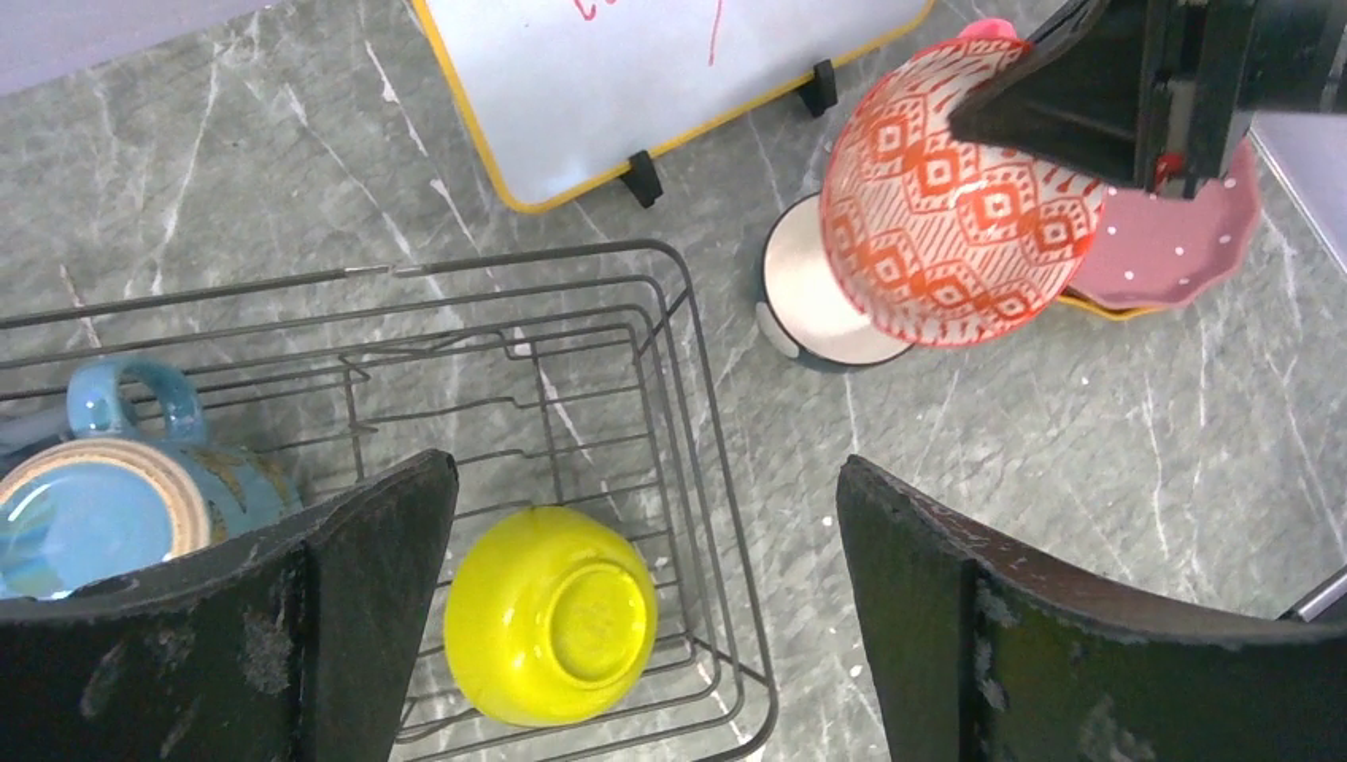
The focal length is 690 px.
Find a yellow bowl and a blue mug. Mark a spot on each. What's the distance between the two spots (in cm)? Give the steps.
Yellow bowl: at (553, 610), depth: about 31.4 cm
Blue mug: at (124, 499), depth: about 26.7 cm
Difference in the image plane: about 17.1 cm
Depth difference = 31.4 - 26.7 = 4.7 cm
Straight-line distance = sqrt(difference in the image plane^2 + depth difference^2) = sqrt(17.1^2 + 4.7^2) = 17.7 cm
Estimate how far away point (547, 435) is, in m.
0.428
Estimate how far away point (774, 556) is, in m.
0.440
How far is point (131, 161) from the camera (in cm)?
42.5
